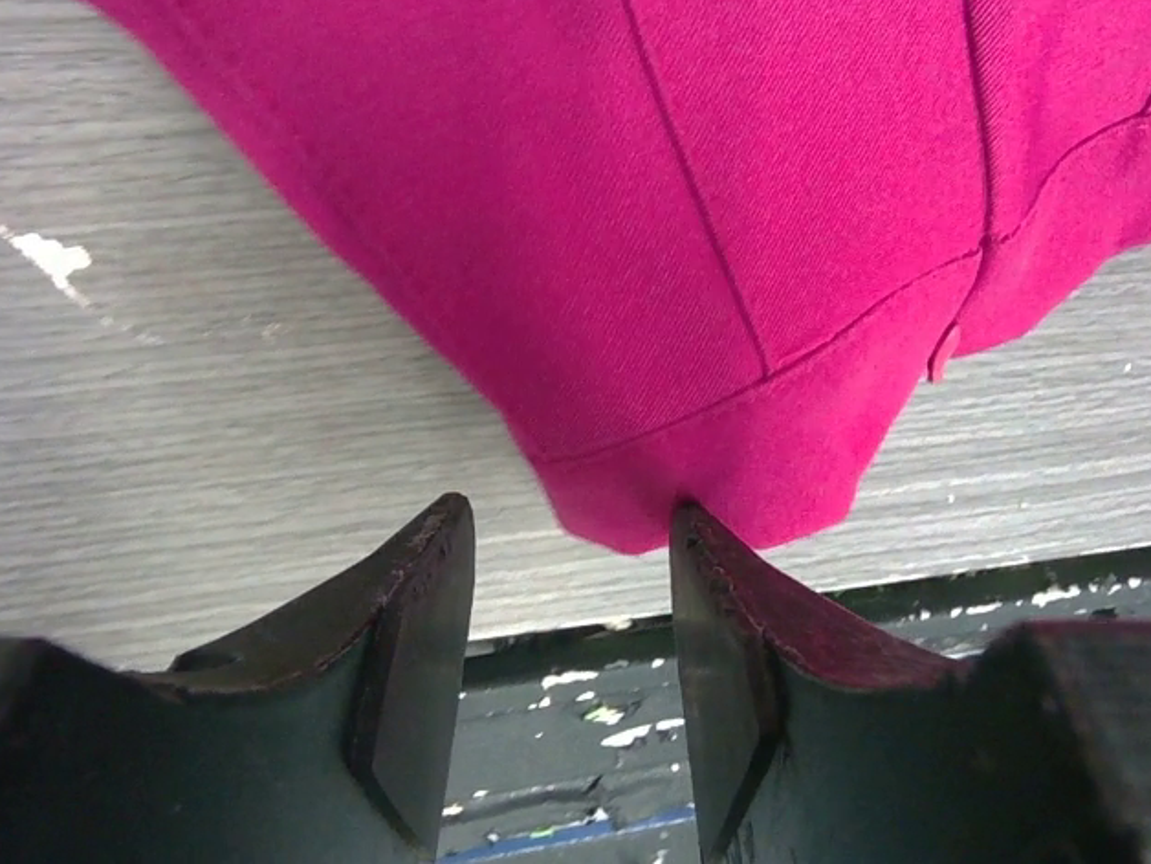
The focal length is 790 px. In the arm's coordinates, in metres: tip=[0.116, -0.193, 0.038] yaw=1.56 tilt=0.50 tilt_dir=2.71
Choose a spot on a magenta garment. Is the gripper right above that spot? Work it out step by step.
Magenta garment: at (702, 199)
Going straight down, the gripper lands at: (557, 500)
Gap right in the image ~ 0.023 m
Gap up in the image ~ 0.059 m
Image right, in the arm's axes = (cos(yaw), sin(yaw)) = (cos(1.56), sin(1.56)) = (0.011, 1.000)
Image up, in the arm's axes = (-sin(yaw), cos(yaw)) = (-1.000, 0.011)
Move = gap right * image right + gap up * image up = 0.023 * (0.011, 1.000) + 0.059 * (-1.000, 0.011) = (-0.059, 0.024) m
New position = tip + move = (0.116, -0.193) + (-0.059, 0.024) = (0.057, -0.169) m
Length of the move = sqrt((-0.059)**2 + 0.024**2) = 0.064 m
Lined up (within 0.02 m)? 0.064 >= 0.02, so no
